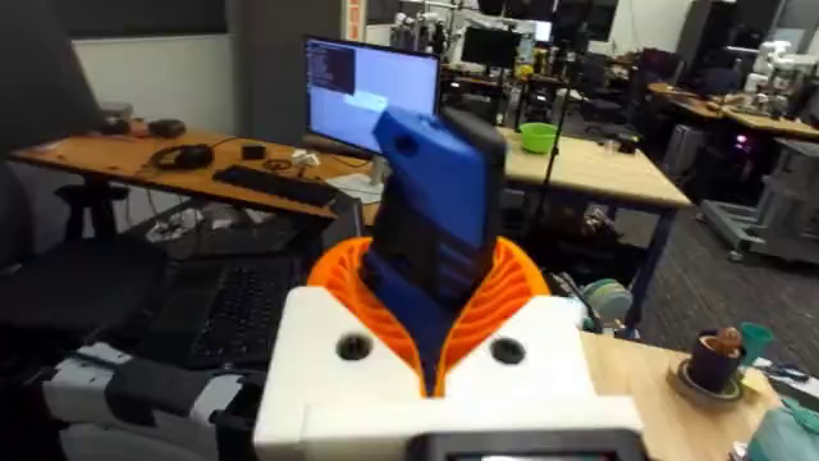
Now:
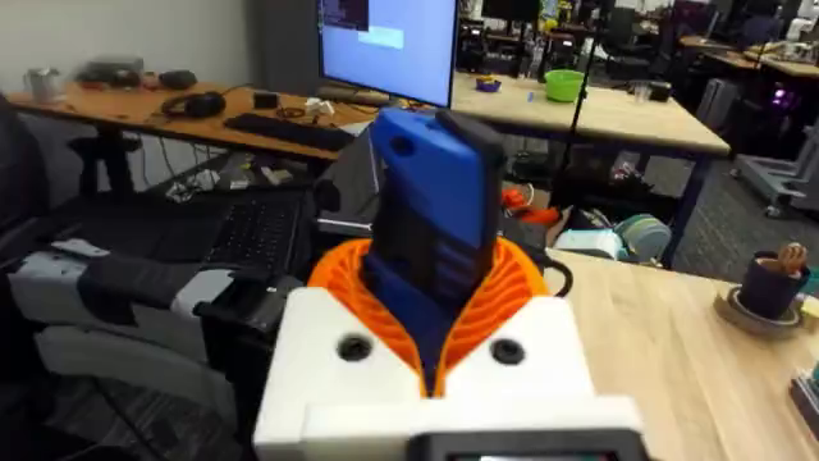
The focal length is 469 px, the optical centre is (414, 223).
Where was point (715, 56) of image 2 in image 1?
[681, 104]
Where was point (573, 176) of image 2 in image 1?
[547, 226]
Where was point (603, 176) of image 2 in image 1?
[574, 226]
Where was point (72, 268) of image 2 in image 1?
[99, 375]
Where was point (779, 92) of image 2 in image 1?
[741, 138]
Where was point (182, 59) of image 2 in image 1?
[170, 103]
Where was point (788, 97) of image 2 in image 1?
[749, 143]
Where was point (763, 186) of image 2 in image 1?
[726, 231]
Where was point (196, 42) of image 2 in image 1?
[184, 87]
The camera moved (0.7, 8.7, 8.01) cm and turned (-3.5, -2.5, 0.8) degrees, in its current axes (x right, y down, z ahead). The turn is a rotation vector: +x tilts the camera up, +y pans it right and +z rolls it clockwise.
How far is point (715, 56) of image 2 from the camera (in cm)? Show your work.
Match in image 1: (681, 104)
Lens distortion: small
With the camera's turn undone = (681, 104) rotated by (3.5, 2.5, -0.8) degrees = (712, 65)
Disparity in y = 65 - 56 = 9 px, too small to triangulate
Depth ~ 511.2 cm
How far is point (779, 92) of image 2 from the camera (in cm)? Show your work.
Match in image 1: (741, 138)
Lens distortion: small
With the camera's turn undone = (741, 138) rotated by (3.5, 2.5, -0.8) degrees = (776, 100)
Disparity in y = 100 - 92 = 8 px, too small to triangulate
Depth ~ 467.4 cm
